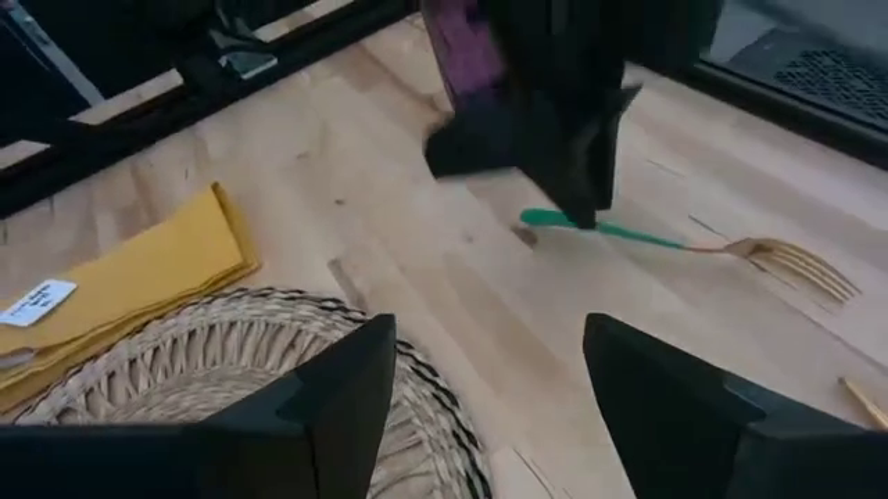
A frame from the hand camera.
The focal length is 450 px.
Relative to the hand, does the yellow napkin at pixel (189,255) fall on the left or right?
Left, as far as I can tell.
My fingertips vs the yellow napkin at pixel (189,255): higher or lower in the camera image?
The fingertips are lower in the camera image.
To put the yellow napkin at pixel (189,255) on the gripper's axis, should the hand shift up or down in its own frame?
Move the gripper down.
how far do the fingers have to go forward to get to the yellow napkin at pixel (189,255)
Something like 26.5cm.
